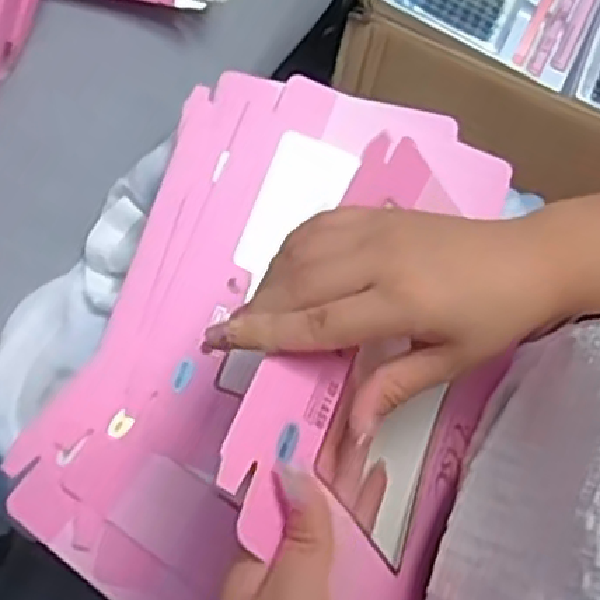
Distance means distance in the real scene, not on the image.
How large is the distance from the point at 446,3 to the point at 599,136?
174 mm

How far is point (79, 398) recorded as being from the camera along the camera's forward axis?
0.498 metres

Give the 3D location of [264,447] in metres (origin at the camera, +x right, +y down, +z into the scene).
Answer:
(-0.013, 0.057, 0.358)

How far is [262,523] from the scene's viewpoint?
0.347 meters

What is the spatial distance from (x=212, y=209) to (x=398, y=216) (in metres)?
0.167

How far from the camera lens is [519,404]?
434 mm

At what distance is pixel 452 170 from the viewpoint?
1.806 ft

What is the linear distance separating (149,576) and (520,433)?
0.215 m

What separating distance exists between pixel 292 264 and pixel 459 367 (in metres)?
0.086

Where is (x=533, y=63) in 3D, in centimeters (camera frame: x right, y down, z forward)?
(19.6, -19.8, 67.7)

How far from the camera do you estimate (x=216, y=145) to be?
1.732ft

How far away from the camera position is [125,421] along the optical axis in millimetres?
496

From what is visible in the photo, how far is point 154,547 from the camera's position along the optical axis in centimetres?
49.1

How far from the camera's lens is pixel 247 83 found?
53.0 cm

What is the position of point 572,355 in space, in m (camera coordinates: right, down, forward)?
(0.125, 0.025, 0.385)

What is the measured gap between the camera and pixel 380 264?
0.362 meters
